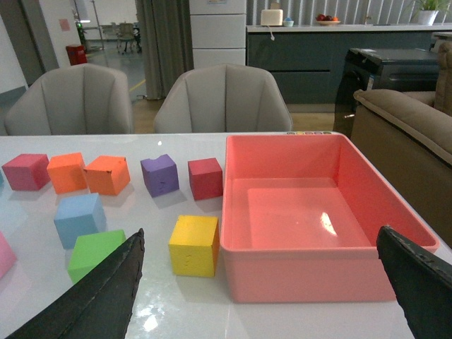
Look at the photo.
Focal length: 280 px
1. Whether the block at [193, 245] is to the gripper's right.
No.
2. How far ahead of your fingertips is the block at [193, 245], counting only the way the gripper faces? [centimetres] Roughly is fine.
20 cm in the pointing direction.
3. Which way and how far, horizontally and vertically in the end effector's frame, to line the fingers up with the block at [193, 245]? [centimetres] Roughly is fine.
Move the gripper 5 cm left and 20 cm down.
